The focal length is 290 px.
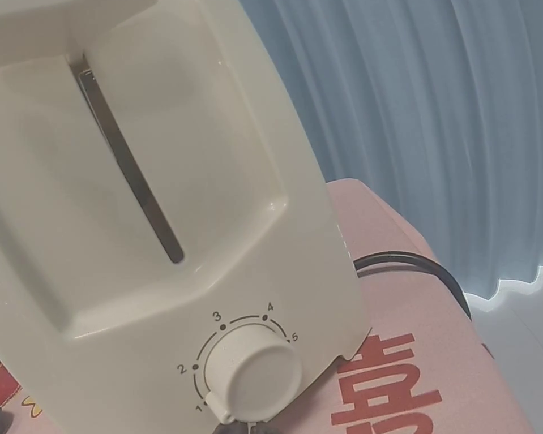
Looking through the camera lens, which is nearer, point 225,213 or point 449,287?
point 225,213

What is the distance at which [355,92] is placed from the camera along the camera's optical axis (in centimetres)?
80.6

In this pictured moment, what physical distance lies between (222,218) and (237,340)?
3.8 centimetres

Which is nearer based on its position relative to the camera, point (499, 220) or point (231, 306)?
point (231, 306)

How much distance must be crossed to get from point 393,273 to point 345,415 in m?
0.095

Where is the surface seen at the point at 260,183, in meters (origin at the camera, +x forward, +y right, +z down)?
(0.096, -0.003, -0.011)

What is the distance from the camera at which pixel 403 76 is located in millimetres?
781

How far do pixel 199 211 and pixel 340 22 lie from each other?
0.891 metres

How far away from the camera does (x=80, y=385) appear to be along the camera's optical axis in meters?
0.063

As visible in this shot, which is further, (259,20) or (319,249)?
(259,20)

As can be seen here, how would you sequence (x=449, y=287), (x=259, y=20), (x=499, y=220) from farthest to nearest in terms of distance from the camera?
(x=499, y=220) → (x=259, y=20) → (x=449, y=287)

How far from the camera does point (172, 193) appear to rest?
8.3cm

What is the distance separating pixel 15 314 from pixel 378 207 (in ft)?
0.916

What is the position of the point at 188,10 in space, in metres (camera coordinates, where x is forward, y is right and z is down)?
(0.080, -0.024, -0.064)

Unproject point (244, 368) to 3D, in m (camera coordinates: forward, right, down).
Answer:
(0.075, -0.007, 0.043)

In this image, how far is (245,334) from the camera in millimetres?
83

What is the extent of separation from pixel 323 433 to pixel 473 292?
4.047 feet

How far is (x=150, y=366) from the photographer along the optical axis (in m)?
0.073

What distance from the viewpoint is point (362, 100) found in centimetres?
81.3

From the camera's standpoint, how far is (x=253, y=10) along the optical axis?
0.751 meters

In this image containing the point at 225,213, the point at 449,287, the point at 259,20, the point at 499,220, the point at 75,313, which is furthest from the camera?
the point at 499,220

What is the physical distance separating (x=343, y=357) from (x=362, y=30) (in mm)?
902

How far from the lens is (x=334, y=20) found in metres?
0.756
